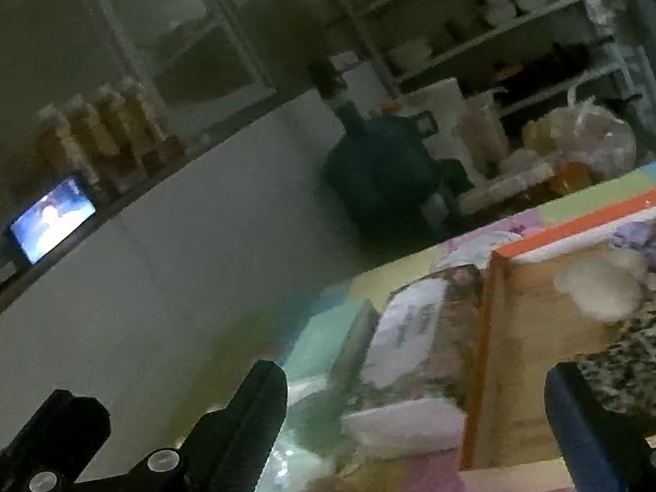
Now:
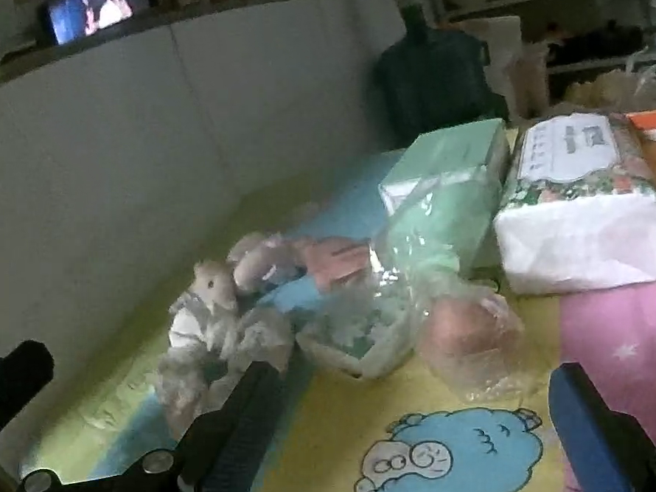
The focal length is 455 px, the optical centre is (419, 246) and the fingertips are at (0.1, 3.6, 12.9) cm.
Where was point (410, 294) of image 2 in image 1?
[296, 477]
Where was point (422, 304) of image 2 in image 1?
[304, 485]
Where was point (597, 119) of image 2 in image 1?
[438, 288]
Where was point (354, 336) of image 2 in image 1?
out of view
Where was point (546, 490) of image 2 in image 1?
out of view
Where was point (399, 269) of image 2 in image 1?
[285, 461]
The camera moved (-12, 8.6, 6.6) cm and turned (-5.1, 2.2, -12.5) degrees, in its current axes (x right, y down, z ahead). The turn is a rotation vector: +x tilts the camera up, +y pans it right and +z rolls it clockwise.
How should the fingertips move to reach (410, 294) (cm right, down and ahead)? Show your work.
In image 1: (296, 477)
Lens distortion: too large to triangulate
Depth ≈ 21.4 cm
Right of the camera = (x - centre x) * depth / focal length = (410 - 419) * 21.4 / 455 = -0.4 cm
Down from the camera = (y - centre y) * depth / focal length = (294 - 246) * 21.4 / 455 = 2.3 cm
From the fingertips = (right, down, depth) - fingertips = (-0.4, 2.3, 21.4) - (0.1, 3.6, 12.9) = (-0.5, -1.3, 8.5) cm
Between the fingers? no
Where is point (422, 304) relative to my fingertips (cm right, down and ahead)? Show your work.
In image 1: (304, 485)
Lens distortion: too large to triangulate
Depth ≈ 19.2 cm
Right of the camera = (x - centre x) * depth / focal length = (422 - 419) * 19.2 / 455 = 0.1 cm
Down from the camera = (y - centre y) * depth / focal length = (304 - 246) * 19.2 / 455 = 2.4 cm
From the fingertips = (right, down, depth) - fingertips = (0.1, 2.4, 19.2) - (0.1, 3.6, 12.9) = (0.0, -1.2, 6.3) cm
Between the fingers? no
